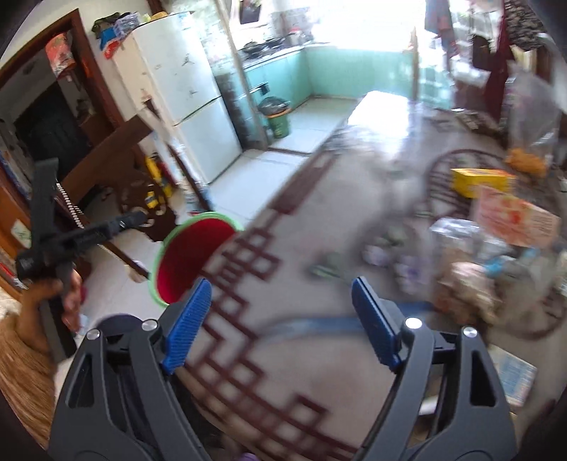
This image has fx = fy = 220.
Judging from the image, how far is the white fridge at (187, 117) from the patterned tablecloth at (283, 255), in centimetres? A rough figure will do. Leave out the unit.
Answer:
155
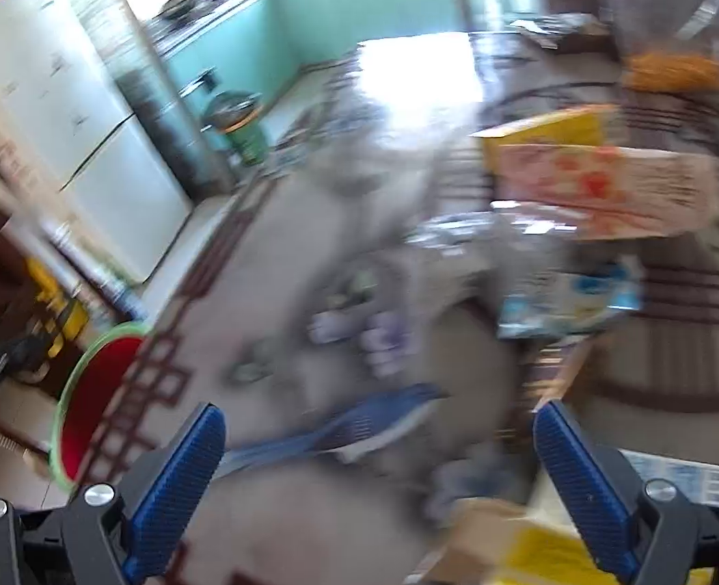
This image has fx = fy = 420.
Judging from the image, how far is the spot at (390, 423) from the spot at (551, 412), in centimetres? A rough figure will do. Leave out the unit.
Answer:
17
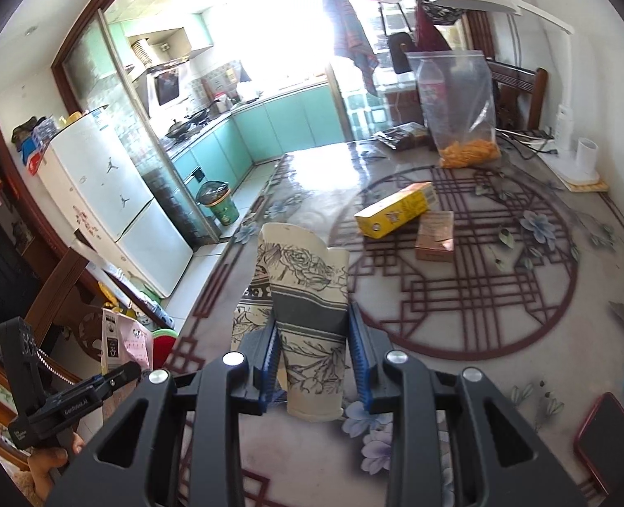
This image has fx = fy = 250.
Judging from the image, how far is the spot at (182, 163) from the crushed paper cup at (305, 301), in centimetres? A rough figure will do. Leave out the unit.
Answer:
227
